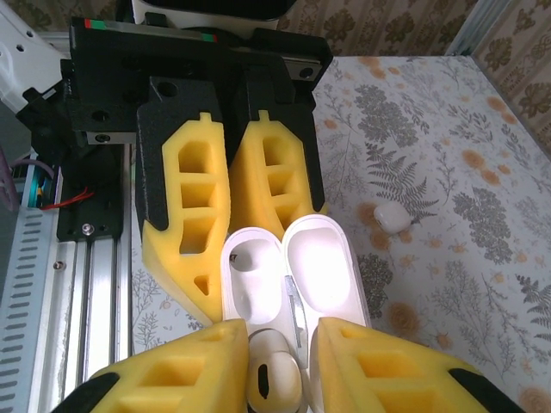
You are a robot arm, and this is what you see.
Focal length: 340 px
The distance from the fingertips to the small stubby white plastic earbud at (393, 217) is 15.8 in.
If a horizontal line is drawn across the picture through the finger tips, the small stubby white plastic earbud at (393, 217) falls above it.
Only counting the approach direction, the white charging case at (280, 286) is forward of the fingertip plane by 0.6 in.
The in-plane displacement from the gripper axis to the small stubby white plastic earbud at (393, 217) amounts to 6.3 in to the right and 5.4 in down.
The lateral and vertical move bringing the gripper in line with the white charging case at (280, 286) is 0.0 in to the left and 0.2 in up.
